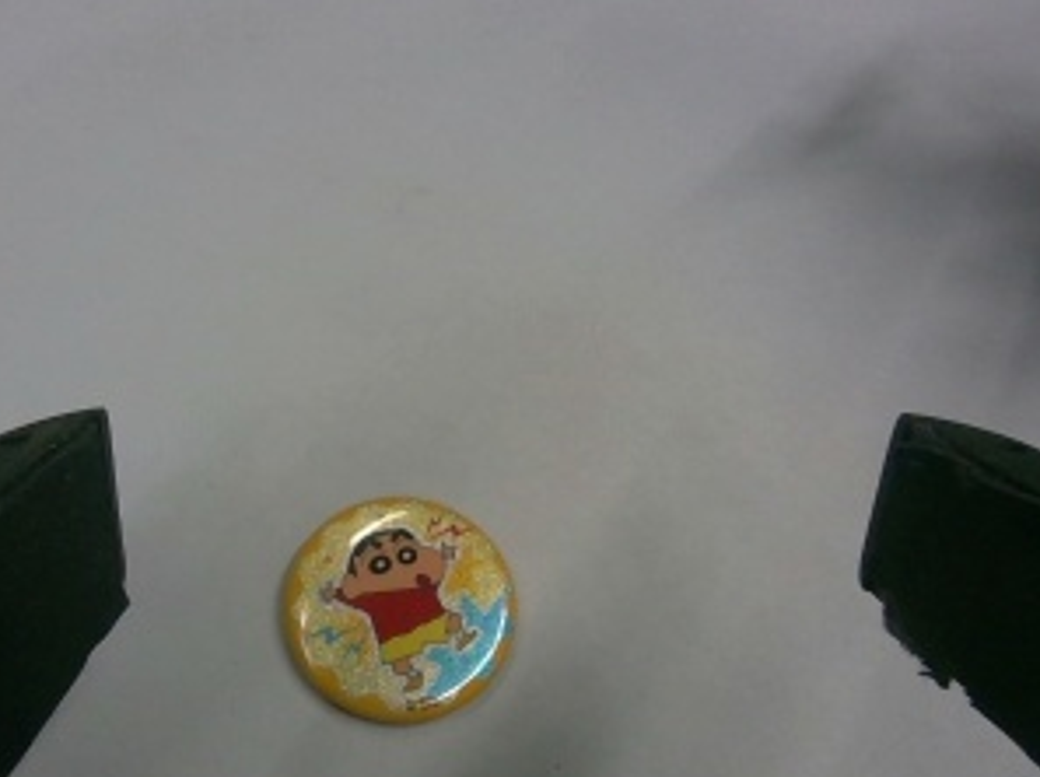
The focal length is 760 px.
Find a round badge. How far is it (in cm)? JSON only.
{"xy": [400, 603], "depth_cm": 14.5}
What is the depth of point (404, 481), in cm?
16.8
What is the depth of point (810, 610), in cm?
15.8
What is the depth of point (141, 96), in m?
0.244
